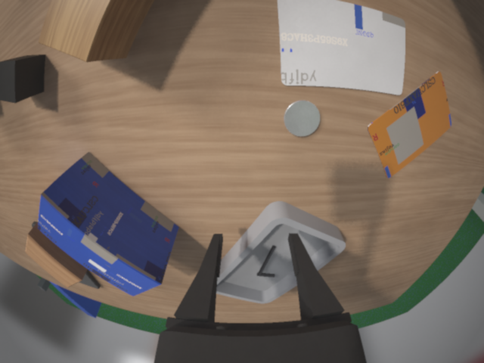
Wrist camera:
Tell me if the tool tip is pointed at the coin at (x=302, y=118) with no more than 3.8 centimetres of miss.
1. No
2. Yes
1
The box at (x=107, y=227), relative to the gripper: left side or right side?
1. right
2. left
2
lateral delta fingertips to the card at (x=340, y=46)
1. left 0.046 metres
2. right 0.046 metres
2
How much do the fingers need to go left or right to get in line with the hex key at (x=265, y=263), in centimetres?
right 1.3 centimetres
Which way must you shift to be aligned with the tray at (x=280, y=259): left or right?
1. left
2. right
2
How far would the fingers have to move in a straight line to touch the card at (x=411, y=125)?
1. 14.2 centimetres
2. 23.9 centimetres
1
